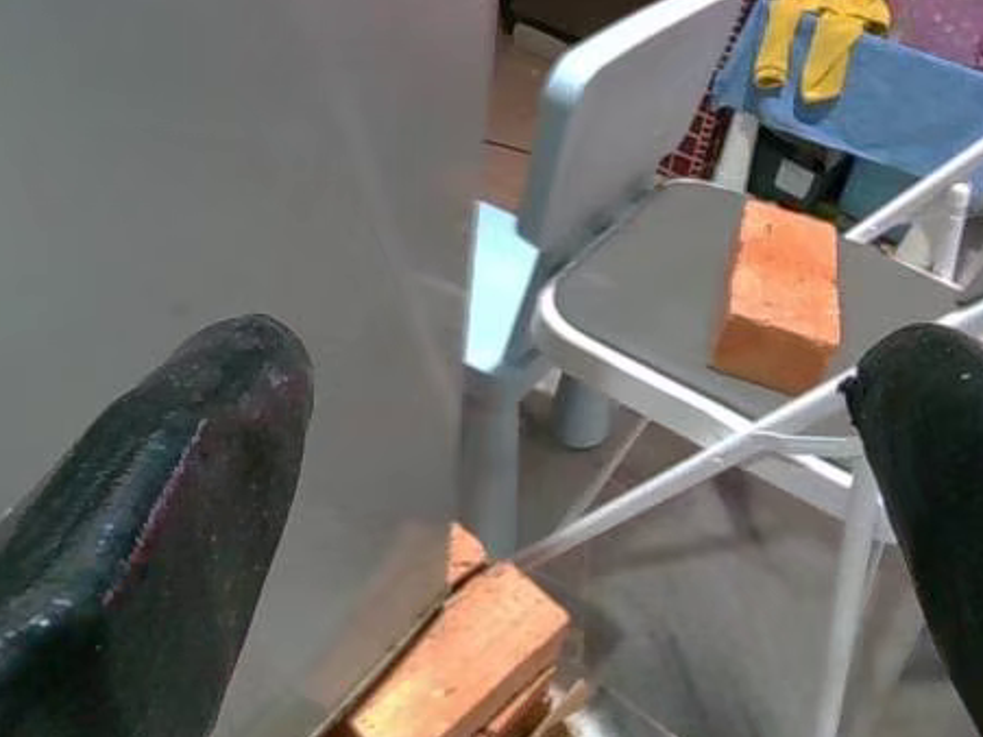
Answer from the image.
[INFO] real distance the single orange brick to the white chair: 0.110 m
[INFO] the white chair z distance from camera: 0.852 m
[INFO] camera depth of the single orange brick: 0.760 m
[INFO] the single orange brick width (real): 0.103 m
